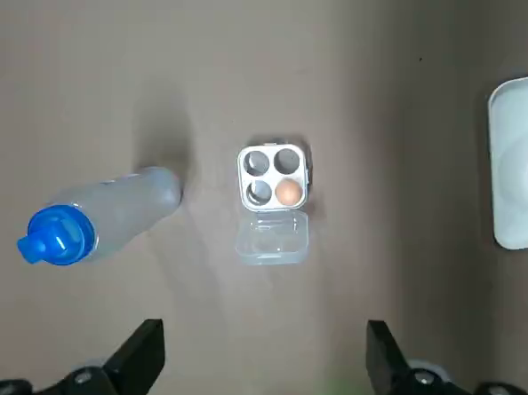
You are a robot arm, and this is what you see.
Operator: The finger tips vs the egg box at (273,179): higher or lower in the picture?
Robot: lower
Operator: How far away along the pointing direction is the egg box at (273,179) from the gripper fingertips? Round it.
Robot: 39 centimeters
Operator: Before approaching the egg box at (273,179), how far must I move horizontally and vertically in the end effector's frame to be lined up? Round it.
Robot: left by 2 centimeters and up by 5 centimeters
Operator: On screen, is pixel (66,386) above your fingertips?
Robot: no
